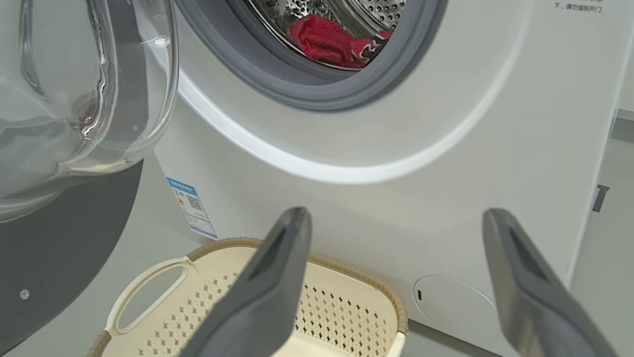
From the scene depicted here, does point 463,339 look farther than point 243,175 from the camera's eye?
No

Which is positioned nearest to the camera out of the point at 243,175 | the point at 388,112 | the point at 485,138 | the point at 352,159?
the point at 485,138

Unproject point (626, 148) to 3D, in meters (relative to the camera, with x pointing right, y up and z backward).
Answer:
(0.615, 0.061, -0.797)

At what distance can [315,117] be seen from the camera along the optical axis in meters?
0.459

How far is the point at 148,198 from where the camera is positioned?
88.0cm

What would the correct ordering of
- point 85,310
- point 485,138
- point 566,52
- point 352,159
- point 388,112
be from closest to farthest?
1. point 566,52
2. point 485,138
3. point 388,112
4. point 352,159
5. point 85,310

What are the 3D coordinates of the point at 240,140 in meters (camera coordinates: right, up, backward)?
(-0.088, 0.045, -0.530)

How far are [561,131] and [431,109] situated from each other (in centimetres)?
10.9

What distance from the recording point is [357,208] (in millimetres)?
467

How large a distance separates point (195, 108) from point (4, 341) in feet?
1.039

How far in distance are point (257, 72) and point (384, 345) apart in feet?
1.078

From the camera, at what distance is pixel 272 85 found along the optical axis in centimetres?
46.9

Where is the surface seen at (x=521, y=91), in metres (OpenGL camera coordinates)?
(0.144, 0.062, -0.294)

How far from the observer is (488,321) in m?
0.451

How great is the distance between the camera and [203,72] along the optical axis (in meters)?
0.523

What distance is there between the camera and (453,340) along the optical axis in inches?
20.76

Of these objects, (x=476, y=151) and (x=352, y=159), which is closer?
(x=476, y=151)

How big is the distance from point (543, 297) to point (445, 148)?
29.7 cm

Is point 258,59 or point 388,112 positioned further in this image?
point 258,59

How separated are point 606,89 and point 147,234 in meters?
0.730

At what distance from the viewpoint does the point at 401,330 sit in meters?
0.389

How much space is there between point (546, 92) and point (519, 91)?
0.062 ft

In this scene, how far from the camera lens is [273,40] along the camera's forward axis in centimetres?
52.0
